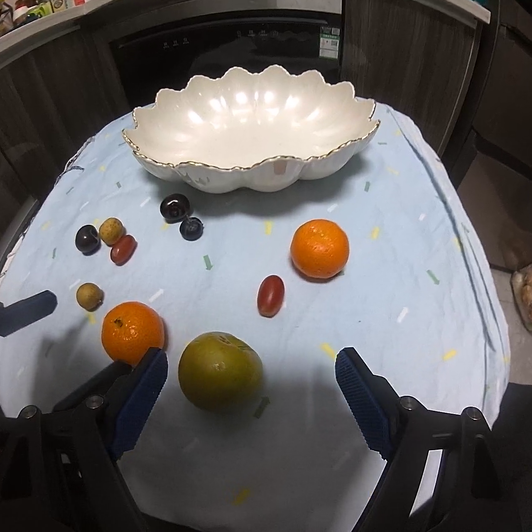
How much distance separates the camera from the green-yellow citrus? I need it in cm. Answer: 12.1
Using depth, how far is the green-yellow citrus at (x=221, y=371) from the light blue cloth at (x=393, y=258)? I need it in cm. Answer: 16.4
Is the width of the green-yellow citrus above 7 cm? True or false? Answer: False
Pick the farther one: the light blue cloth or the white scalloped bowl. Answer: white scalloped bowl
